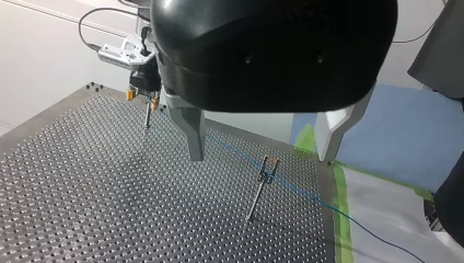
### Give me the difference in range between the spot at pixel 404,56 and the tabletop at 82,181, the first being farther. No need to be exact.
79 cm more distance.

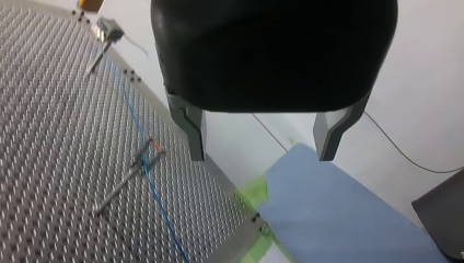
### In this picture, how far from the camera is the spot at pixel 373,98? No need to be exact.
I'd say 129 cm.

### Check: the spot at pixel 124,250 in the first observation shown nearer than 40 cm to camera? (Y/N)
N

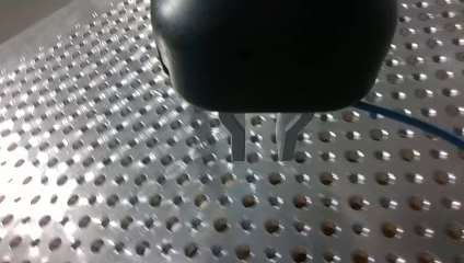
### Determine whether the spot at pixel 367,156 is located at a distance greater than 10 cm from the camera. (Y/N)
Y

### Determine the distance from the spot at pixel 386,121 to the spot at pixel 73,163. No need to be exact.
Roughly 20 cm in a straight line.

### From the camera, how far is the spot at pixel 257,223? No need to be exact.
The spot at pixel 257,223 sits about 18 cm away.

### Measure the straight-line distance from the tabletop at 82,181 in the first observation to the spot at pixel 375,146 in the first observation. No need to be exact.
Around 100 cm, point to point.

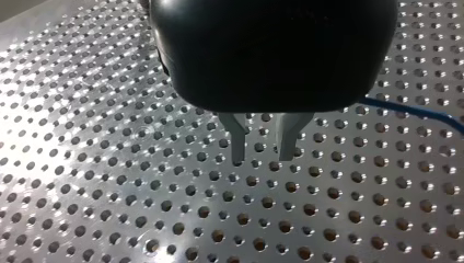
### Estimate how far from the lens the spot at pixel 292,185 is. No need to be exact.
The camera is 23 cm from the spot at pixel 292,185.

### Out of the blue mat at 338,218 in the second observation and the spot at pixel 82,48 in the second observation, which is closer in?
The spot at pixel 82,48 in the second observation, by the look of it.

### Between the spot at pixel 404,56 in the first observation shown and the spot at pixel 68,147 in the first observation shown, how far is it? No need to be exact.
About 141 cm.

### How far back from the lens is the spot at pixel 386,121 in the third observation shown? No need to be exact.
20 cm.

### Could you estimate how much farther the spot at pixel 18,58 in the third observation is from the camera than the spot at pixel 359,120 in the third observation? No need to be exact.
The spot at pixel 18,58 in the third observation sits 12 cm further back.

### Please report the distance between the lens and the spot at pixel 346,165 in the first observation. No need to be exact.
Close to 107 cm.

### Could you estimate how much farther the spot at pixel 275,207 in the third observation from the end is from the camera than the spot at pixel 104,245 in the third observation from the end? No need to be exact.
Close to 56 cm.

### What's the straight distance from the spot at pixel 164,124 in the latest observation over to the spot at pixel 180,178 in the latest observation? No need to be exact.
Somewhere around 5 cm.

